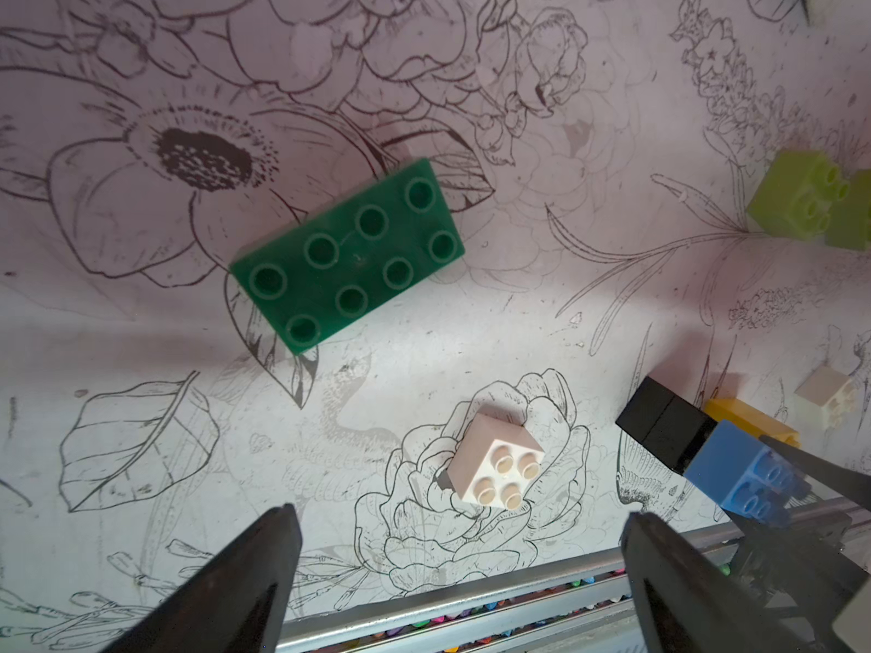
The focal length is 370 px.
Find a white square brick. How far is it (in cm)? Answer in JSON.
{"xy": [494, 467], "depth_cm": 15.8}
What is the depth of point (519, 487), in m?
0.173
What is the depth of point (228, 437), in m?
0.134
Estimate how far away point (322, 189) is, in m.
0.119
